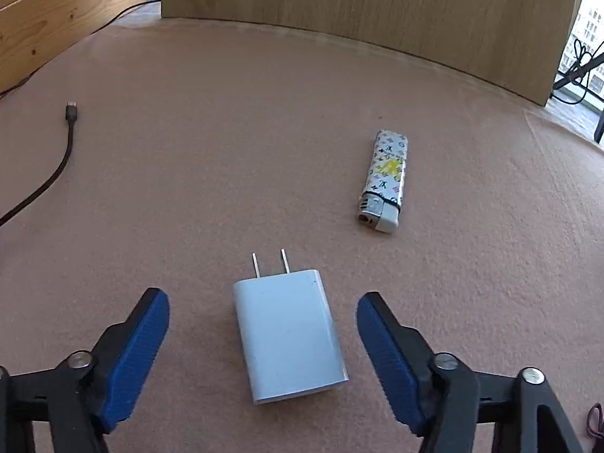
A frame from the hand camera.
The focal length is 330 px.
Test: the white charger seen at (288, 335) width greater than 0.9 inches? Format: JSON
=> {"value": true}
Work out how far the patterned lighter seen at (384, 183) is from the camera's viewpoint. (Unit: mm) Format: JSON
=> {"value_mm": 179}
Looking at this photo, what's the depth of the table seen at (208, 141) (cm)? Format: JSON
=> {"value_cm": 21.3}
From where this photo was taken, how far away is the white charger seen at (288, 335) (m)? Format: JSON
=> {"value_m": 0.110}
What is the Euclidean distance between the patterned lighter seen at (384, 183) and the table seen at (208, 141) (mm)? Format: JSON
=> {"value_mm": 115}
